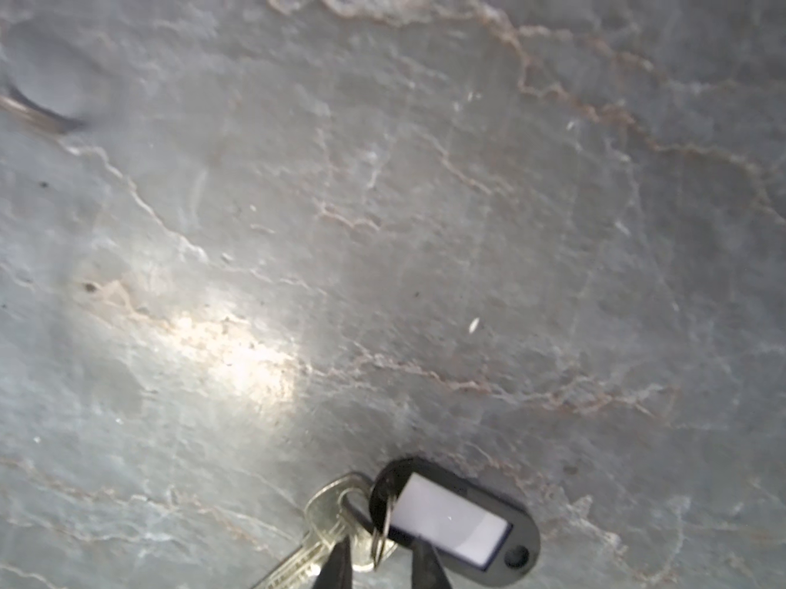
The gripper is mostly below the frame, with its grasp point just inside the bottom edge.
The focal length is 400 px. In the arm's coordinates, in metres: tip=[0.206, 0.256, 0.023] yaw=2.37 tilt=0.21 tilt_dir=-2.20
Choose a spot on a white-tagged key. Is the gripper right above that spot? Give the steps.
White-tagged key: at (328, 527)
Spot straight below the gripper: (376, 530)
Offset right in the picture ≈ -0.013 m
Offset up in the picture ≈ -0.001 m
Picture right, in the arm's axes = (cos(yaw), sin(yaw)) = (cos(2.37), sin(2.37)) = (-0.717, 0.697)
Picture up, in the arm's axes = (-sin(yaw), cos(yaw)) = (-0.697, -0.717)
Move = offset right × picture right + offset up × picture up = -0.013 × (-0.717, 0.697) + (-0.001) × (-0.697, -0.717) = (0.010, -0.008) m
Goal = tip + move = (0.206, 0.256) + (0.010, -0.008) = (0.216, 0.248) m
Distance to move = √(0.010² + (-0.008)²) = 0.013 m
Lined up (within 0.02 m)? 0.013 < 0.02, so yes
